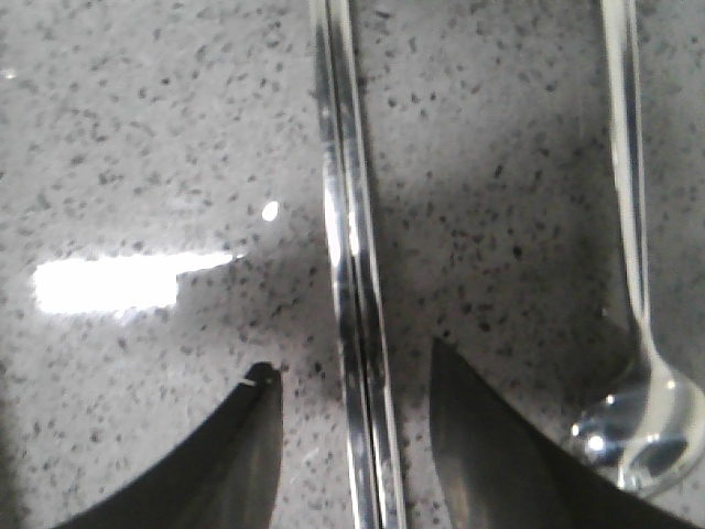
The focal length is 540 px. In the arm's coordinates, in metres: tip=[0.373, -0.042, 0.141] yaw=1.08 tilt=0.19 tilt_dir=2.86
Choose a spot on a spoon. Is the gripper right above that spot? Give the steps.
Spoon: pixel (642, 435)
Going straight down, the gripper lands at: (365, 357)
Gap right in the image ≈ 0.072 m
Gap up in the image ≈ -0.023 m
Image right, in the arm's axes = (cos(yaw), sin(yaw)) = (cos(1.08), sin(1.08)) = (0.471, 0.882)
Image up, in the arm's axes = (-sin(yaw), cos(yaw)) = (-0.882, 0.471)
Move = gap right × image right + gap up × image up = 0.072 × (0.471, 0.882) + (-0.023) × (-0.882, 0.471) = (0.054, 0.053) m
New position = tip + move = (0.373, -0.042) + (0.054, 0.053) = (0.427, 0.011) m
Distance to move = √(0.054² + 0.053²) = 0.076 m
Lined up (within 0.02 m)? 0.076 ≥ 0.02, so no
